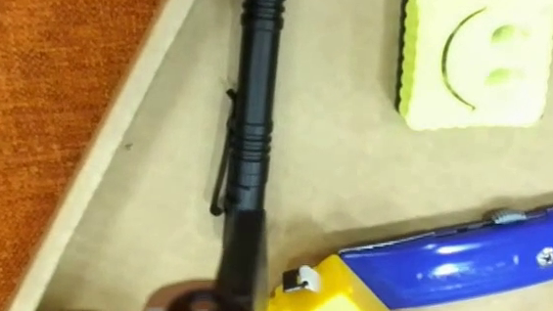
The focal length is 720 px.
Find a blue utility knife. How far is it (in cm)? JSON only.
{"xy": [495, 255], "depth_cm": 28.9}
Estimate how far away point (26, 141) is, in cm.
27.5
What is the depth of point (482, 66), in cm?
25.3
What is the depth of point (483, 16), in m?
0.246
